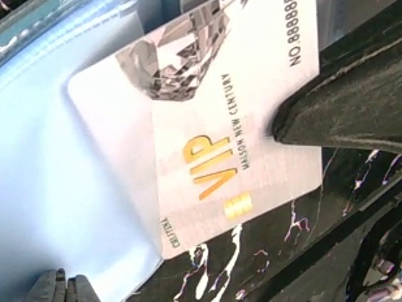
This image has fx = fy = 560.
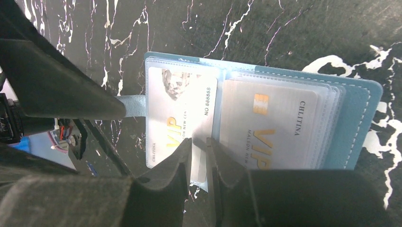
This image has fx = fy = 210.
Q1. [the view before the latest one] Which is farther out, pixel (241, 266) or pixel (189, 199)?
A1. pixel (241, 266)

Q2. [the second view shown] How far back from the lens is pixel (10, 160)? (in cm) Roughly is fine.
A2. 9

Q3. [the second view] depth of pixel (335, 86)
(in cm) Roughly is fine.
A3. 9

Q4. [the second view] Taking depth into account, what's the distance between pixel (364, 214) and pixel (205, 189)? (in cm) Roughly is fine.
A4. 15

